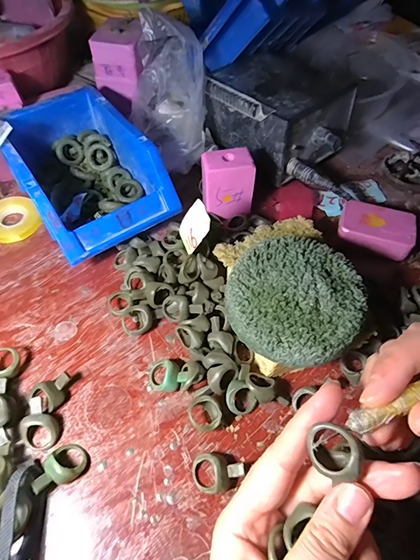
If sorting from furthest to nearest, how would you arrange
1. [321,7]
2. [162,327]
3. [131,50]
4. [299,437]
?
[321,7] → [131,50] → [162,327] → [299,437]

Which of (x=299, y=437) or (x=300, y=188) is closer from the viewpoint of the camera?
(x=299, y=437)

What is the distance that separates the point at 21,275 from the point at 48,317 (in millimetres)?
61

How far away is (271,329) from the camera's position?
25.8 cm

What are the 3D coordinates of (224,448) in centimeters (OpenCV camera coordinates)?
(1.1, 12.4, 27.0)

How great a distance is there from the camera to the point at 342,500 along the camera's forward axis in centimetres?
16.4

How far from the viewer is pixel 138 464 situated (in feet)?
0.86

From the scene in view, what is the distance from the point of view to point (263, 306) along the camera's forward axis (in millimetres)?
266

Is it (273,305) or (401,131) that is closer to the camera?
(273,305)

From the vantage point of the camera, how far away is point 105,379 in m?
0.30

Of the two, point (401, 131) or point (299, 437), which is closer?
point (299, 437)

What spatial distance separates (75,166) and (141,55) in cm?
15.3

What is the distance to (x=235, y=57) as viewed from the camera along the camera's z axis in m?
0.43

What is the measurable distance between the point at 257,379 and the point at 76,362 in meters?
0.15

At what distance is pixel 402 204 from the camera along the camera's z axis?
0.42 m

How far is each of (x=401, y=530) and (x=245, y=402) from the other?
4.95 inches

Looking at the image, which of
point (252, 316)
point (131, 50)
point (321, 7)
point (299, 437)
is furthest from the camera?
point (321, 7)

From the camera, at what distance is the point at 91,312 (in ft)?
1.10

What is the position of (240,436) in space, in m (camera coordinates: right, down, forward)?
(0.023, 0.117, 0.274)

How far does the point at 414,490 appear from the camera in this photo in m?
0.16

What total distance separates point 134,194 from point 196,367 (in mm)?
217

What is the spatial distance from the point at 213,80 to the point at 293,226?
7.83 inches

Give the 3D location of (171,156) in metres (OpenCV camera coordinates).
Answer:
(-0.044, -0.139, 0.412)
